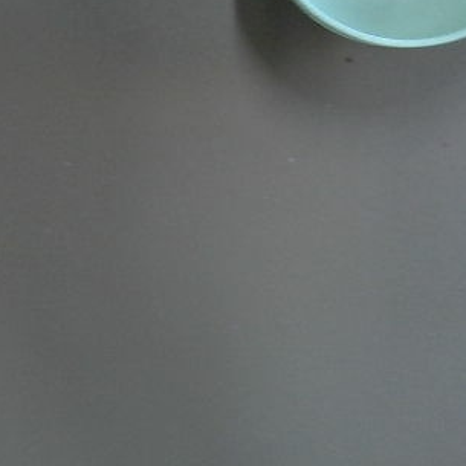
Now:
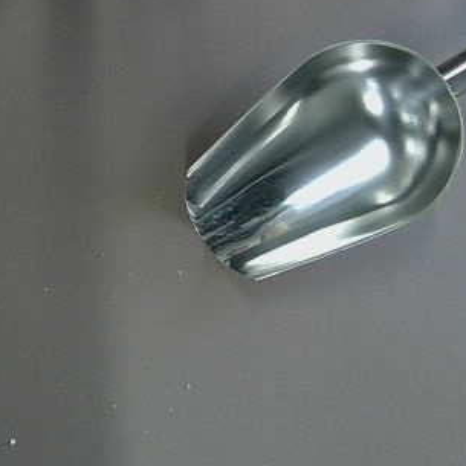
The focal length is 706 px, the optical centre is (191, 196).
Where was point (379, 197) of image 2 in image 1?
out of view
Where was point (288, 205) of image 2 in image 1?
out of view
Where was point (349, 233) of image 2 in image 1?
out of view
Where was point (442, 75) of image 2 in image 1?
out of view
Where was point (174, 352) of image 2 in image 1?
out of view
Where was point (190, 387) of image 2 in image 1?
out of view
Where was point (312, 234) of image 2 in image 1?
out of view
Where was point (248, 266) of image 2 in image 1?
out of view
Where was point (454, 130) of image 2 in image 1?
out of view
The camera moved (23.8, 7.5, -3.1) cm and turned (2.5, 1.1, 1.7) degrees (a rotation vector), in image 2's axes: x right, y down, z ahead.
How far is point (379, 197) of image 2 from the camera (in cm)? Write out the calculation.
Same point in image 1: out of view, so can't triangulate
Depth by eye ≈ 36.9 cm
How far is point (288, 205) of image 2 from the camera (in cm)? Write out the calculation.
Same point in image 1: out of view, so can't triangulate
Depth by eye ≈ 37.6 cm
